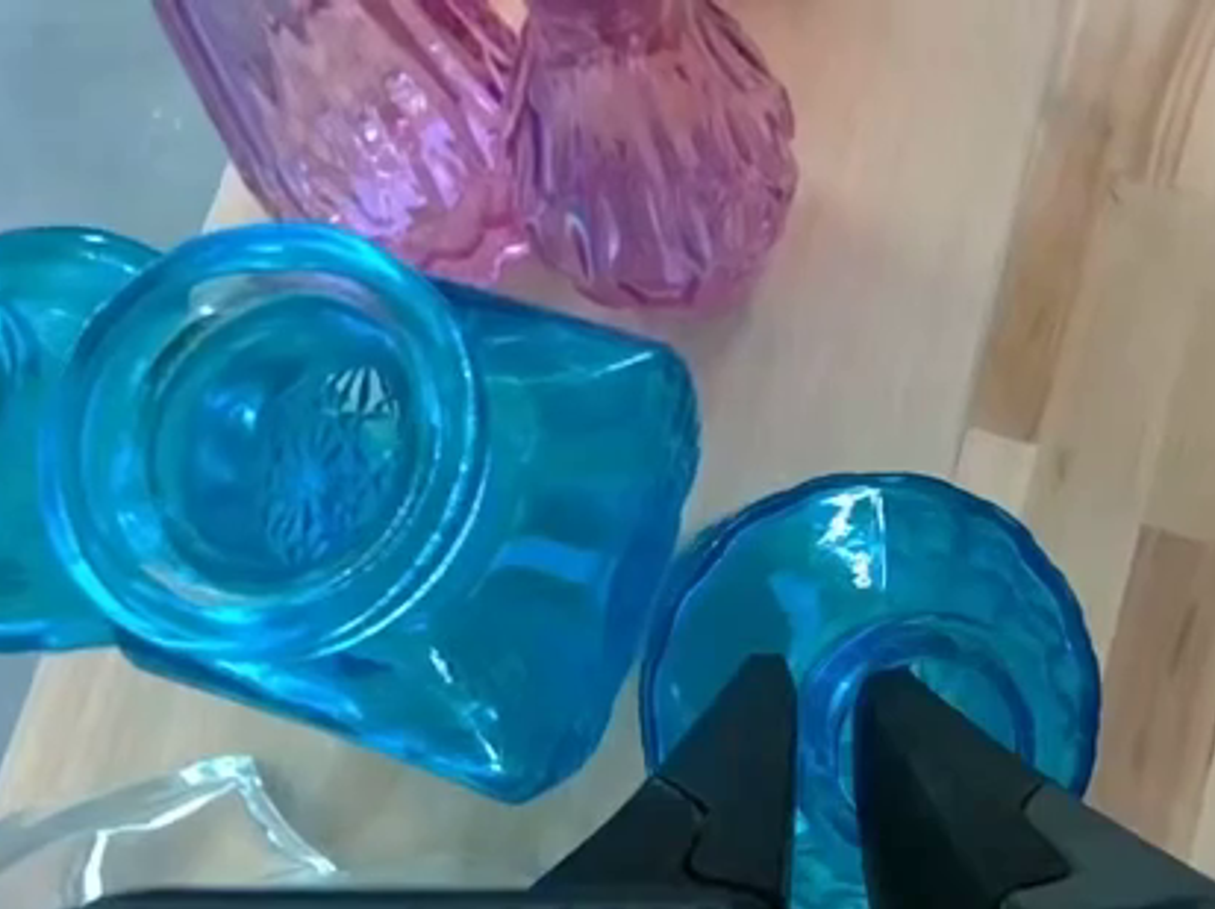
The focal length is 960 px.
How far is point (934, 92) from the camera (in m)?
0.234
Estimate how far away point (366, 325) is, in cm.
11.8
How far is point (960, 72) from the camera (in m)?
0.234
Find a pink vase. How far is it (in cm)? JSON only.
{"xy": [651, 133], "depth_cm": 16.5}
